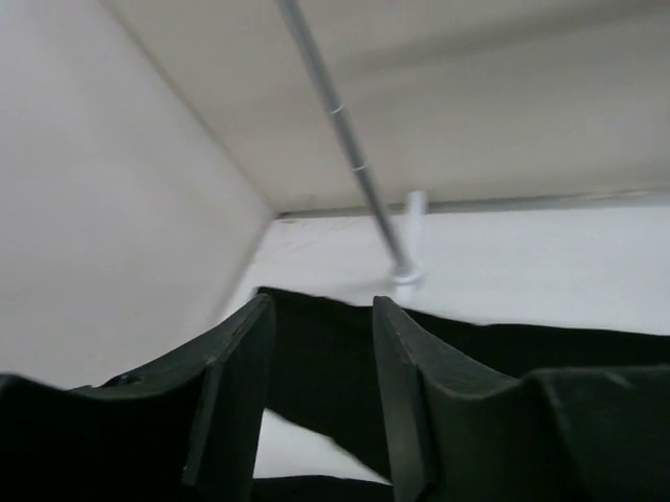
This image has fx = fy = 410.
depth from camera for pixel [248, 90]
0.71 metres
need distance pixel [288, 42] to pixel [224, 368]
0.64 metres
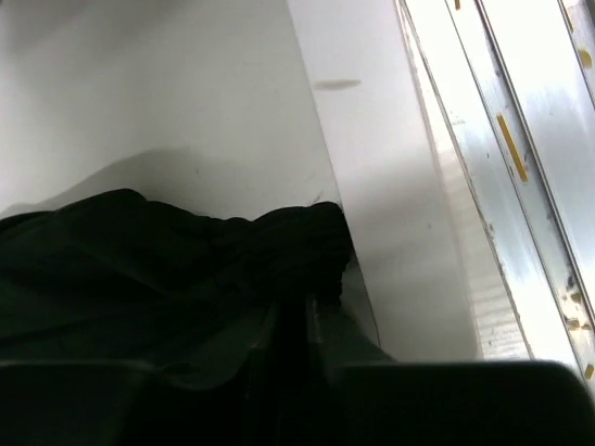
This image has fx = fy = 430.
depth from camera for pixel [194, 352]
0.08 metres
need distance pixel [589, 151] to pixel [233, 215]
0.12 metres
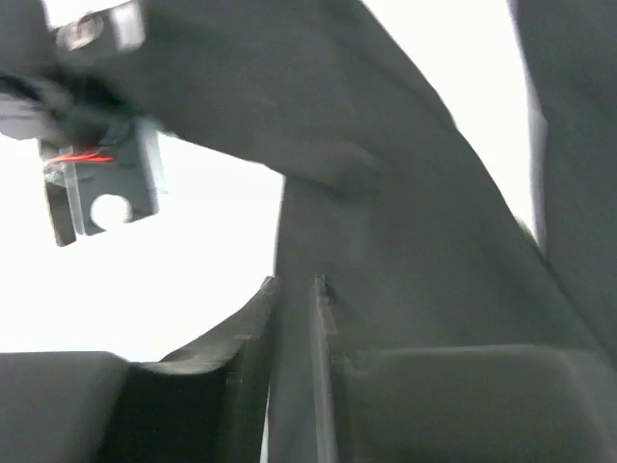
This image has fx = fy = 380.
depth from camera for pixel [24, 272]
0.33 metres
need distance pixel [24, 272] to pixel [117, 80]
0.19 metres
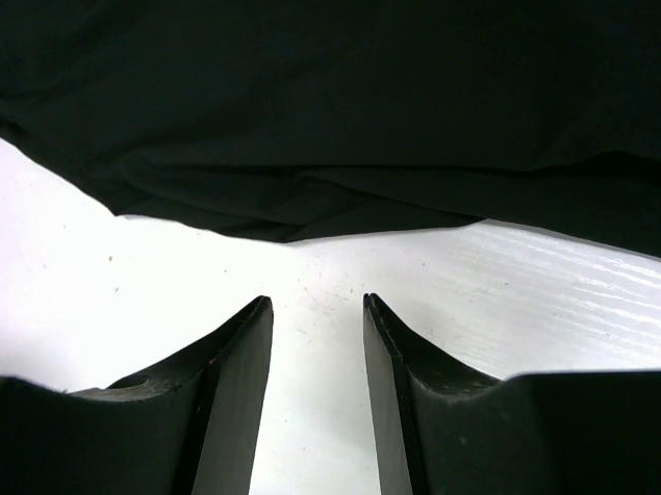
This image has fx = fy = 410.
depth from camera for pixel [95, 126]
0.32 metres
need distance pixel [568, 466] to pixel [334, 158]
0.20 metres
